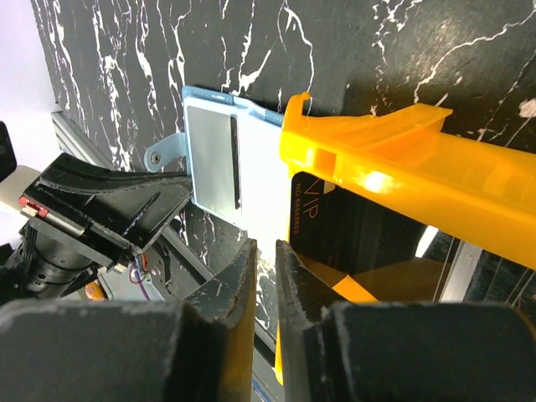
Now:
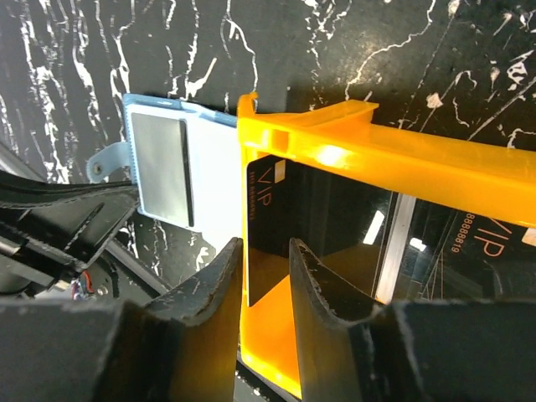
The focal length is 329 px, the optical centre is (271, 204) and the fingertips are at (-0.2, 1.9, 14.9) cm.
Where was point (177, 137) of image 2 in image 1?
[228, 133]
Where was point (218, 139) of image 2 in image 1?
[266, 139]
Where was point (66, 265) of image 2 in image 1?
[124, 249]
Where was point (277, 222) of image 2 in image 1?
[324, 234]
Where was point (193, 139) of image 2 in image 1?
[242, 136]
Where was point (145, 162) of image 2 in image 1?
[198, 156]
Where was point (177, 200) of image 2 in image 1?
[226, 196]
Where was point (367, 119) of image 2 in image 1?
[436, 128]
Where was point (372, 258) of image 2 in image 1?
[433, 272]
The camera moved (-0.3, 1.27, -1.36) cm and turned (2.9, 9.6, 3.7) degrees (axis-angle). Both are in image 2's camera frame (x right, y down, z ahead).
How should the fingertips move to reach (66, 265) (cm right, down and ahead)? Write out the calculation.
Match in image 1: (124, 249)
Lens distortion: small
Corrected for the turn = (124, 249) rotated by (-2.9, -9.6, -3.7) degrees = (54, 284)
Parallax in y = 284 - 265 = 19 px
Pixels from centre = 284 - 204 = 80 px
Depth = (focal length * move down - pixels from centre * move ahead) / parallax = (329 * 1.27 - 80 * (-1.36)) / 19 = (417.83 - (-108.8)) / 19 = 526.63 / 19 = 27.7 cm
Right of the camera ≈ -17.5 cm
Down from the camera ≈ 5.2 cm
From the fingertips = (right, down, depth) - fingertips = (-17.5, 5.2, 27.7) - (-0.2, 1.9, 14.9) = (-17.3, 3.3, 12.8) cm
Would the fingertips close on that exact spot? no
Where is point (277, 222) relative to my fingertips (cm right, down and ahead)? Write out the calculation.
Match in image 1: (324, 234)
Lens distortion: small
Corrected for the turn = (324, 234) rotated by (-2.9, -9.6, -3.7) degrees = (271, 249)
Parallax in y = 249 - 222 = 27 px
Pixels from centre = 249 - 204 = 45 px
Depth = (focal length * move down - pixels from centre * move ahead) / parallax = (329 * 1.27 - 45 * (-1.36)) / 27 = (417.83 - (-61.2)) / 27 = 479.03 / 27 = 17.7 cm
Right of the camera = (x - centre x) * depth / focal length = (277 - 271) * 17.7 / 329 = 0.3 cm
Down from the camera = (y - centre y) * depth / focal length = (222 - 204) * 17.7 / 329 = 1.0 cm
From the fingertips = (right, down, depth) - fingertips = (0.3, 1.0, 17.7) - (-0.2, 1.9, 14.9) = (0.5, -0.9, 2.8) cm
Would the fingertips close on that exact spot? no
